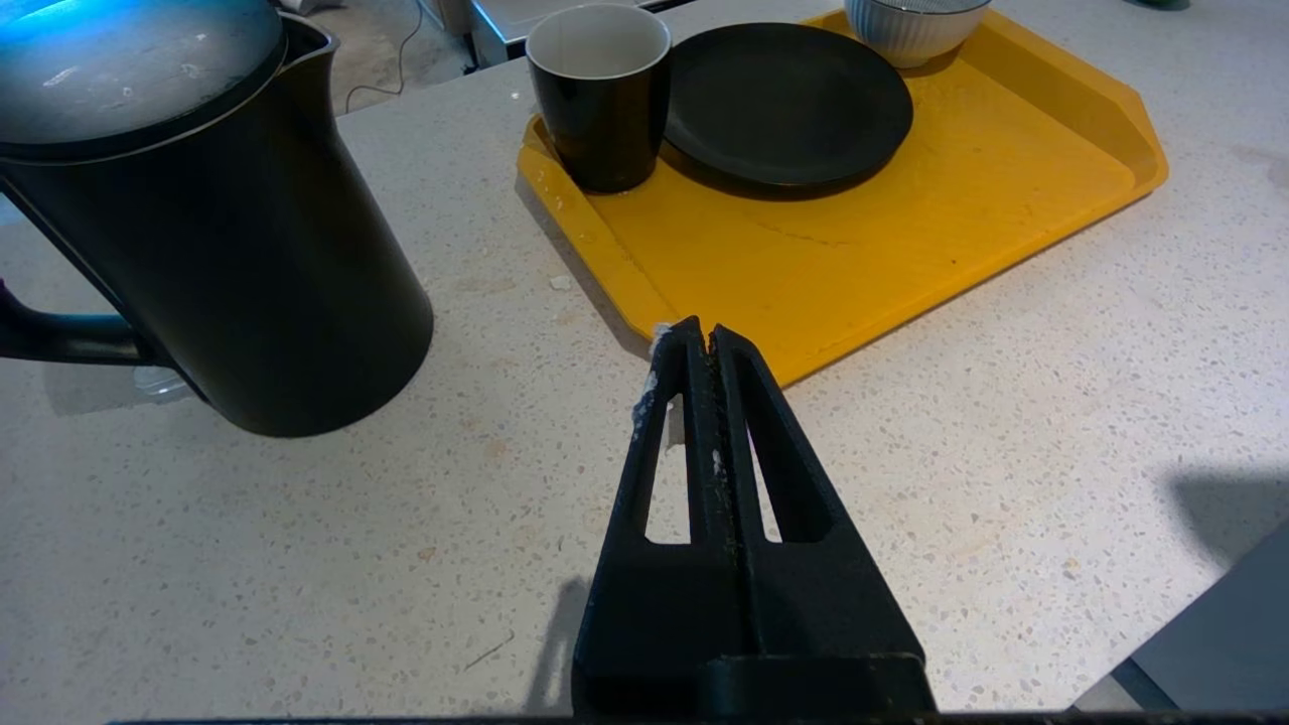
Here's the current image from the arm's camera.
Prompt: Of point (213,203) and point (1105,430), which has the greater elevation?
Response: point (213,203)

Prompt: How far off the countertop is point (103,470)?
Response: 0 millimeters

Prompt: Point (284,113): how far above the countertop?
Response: 161 millimeters

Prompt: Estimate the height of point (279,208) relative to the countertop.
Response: 130 millimeters

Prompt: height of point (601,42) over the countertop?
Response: 79 millimeters

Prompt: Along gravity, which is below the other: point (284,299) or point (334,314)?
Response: point (334,314)

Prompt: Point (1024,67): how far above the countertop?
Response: 20 millimeters

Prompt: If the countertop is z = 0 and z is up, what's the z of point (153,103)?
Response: 181 millimeters

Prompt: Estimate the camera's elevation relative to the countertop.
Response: 314 millimeters

